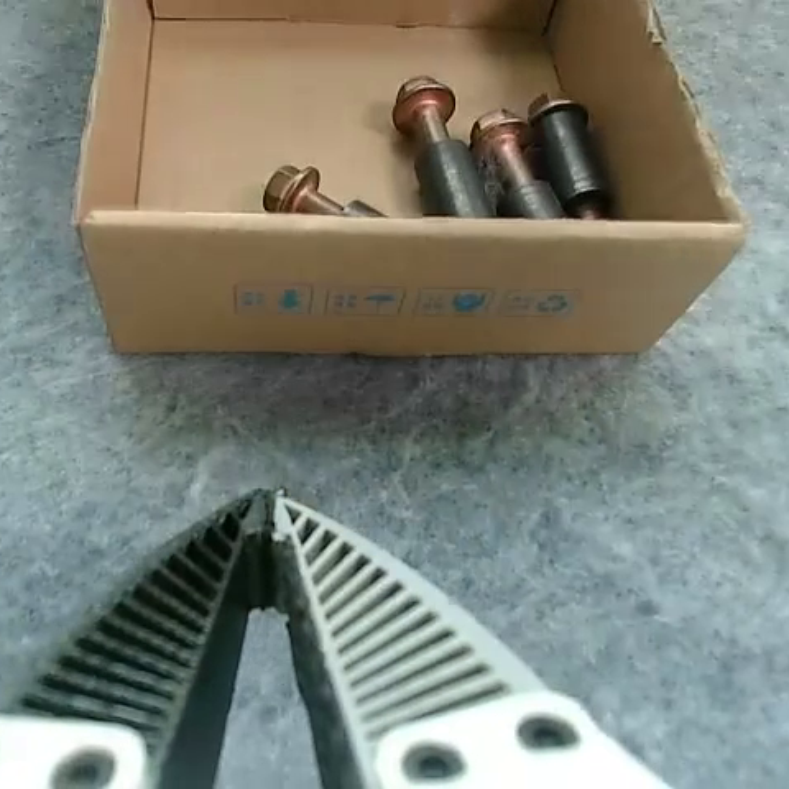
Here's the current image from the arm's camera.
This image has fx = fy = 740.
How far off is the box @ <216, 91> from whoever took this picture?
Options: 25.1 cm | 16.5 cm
25.1 cm
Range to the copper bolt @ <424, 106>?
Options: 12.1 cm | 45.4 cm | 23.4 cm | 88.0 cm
23.4 cm
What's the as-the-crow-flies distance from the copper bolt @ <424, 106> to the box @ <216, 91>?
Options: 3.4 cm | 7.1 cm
7.1 cm
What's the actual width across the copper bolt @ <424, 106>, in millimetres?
19 mm
